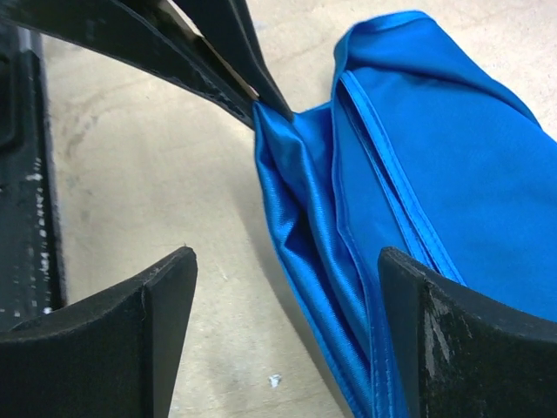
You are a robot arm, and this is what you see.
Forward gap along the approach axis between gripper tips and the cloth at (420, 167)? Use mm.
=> The remaining forward travel before the fingers are even with the cloth at (420, 167) is 59 millimeters.
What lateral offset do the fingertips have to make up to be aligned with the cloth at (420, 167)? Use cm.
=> For the fingers to line up with the cloth at (420, 167), the hand should shift 6.9 centimeters right.
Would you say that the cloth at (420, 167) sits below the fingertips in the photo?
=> No.
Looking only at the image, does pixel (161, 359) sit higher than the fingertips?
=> No.
